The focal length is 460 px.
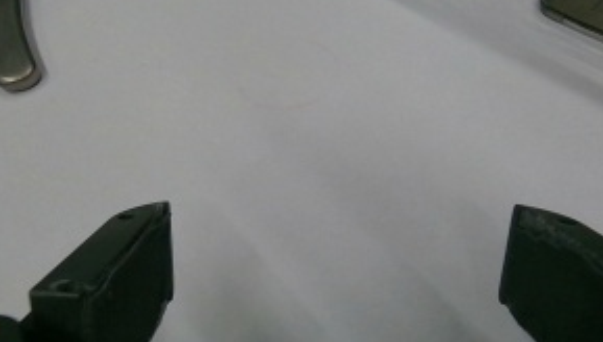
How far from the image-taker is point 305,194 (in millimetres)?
140

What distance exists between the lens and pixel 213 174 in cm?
14.8

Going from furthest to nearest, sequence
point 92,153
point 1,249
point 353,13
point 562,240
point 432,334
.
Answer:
point 353,13
point 92,153
point 1,249
point 432,334
point 562,240

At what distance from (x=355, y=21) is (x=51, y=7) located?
0.146 meters

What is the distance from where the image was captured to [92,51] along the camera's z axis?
0.637 feet

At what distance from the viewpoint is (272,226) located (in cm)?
13.4

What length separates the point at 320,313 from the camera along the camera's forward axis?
117 mm

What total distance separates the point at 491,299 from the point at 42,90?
179 millimetres

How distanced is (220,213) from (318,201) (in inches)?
1.19

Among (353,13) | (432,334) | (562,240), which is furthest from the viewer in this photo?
(353,13)

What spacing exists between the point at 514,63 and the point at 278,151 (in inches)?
3.62

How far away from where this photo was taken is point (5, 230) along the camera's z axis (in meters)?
0.141

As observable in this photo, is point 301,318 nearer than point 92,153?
Yes

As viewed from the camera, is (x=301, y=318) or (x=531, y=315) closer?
(x=531, y=315)

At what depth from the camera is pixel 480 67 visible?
0.549ft

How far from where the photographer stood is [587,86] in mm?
157

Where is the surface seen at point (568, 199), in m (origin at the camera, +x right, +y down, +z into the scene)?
(0.077, 0.008, 0.131)

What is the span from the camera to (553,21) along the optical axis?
179 millimetres

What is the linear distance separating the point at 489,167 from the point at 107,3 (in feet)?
0.604

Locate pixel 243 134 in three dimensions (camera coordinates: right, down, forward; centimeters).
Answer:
(-2.0, -1.2, 15.8)

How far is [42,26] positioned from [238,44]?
0.097 meters

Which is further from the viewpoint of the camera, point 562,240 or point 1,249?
point 1,249

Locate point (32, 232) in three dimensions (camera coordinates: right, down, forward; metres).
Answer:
(-0.085, 0.019, 0.140)
